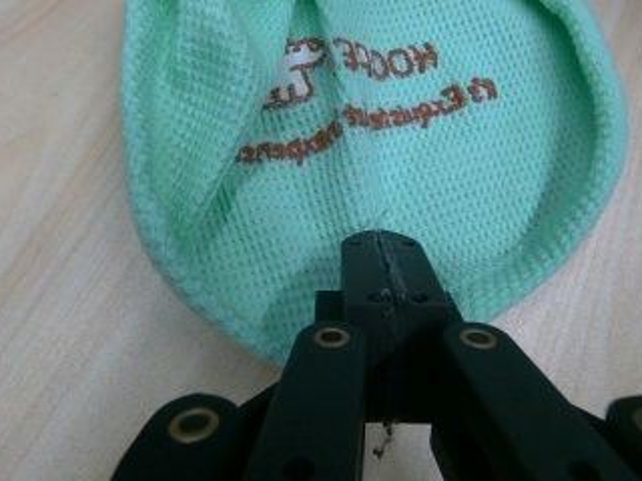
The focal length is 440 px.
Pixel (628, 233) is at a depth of 12.1 cm.
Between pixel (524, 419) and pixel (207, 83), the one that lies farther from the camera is pixel (207, 83).
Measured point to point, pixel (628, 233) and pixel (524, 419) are 9.8 cm apart.
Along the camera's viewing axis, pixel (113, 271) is 11.0 cm out.
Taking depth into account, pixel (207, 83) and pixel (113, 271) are 5.2 cm apart.
